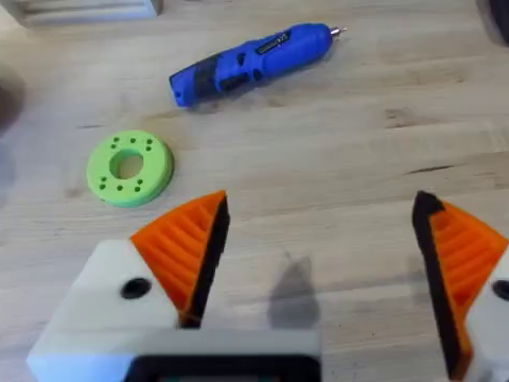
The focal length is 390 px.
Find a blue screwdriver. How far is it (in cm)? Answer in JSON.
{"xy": [250, 64], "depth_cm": 45.3}
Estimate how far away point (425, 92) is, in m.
0.485
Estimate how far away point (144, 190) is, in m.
0.415
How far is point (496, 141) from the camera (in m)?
0.460
